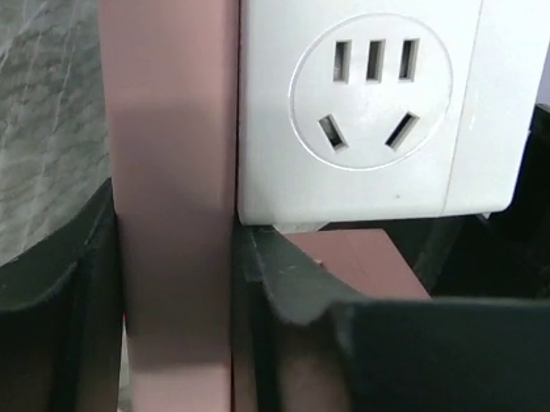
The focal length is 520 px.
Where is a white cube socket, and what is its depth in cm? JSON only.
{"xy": [393, 53], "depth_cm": 9.5}
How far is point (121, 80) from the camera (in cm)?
10.0
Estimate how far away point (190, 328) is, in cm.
12.3
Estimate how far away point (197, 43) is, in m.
0.098
